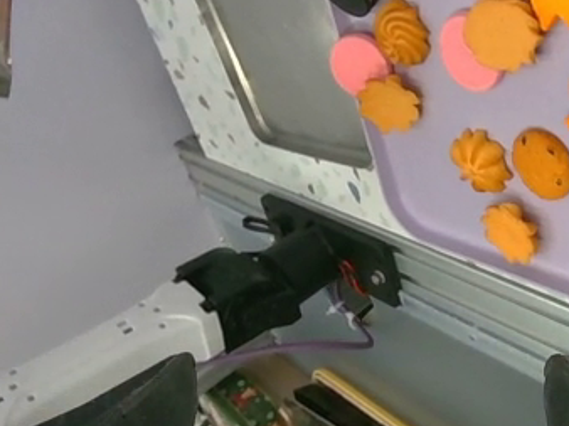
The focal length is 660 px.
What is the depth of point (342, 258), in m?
0.639
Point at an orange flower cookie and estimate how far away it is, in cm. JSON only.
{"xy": [475, 154], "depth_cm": 40.5}
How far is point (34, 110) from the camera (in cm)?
70.6
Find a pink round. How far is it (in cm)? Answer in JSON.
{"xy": [468, 71], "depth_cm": 37.3}
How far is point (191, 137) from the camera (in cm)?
82.7
